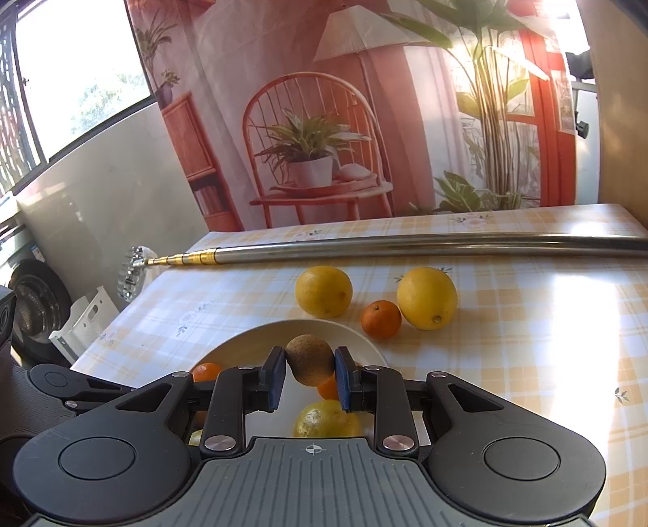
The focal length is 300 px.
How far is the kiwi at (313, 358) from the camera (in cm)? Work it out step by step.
Physical size ≈ 2.0 cm
Edges: (291, 368), (332, 350)
Apparent size = √((332 − 291)² + (368 − 350)²) = 45 px
Distance = focal length × physical size / apparent size = 300 × 2.0 / 45 = 13.3 cm
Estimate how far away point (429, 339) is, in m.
0.259
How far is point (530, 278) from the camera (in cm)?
27.1
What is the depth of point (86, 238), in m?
1.162
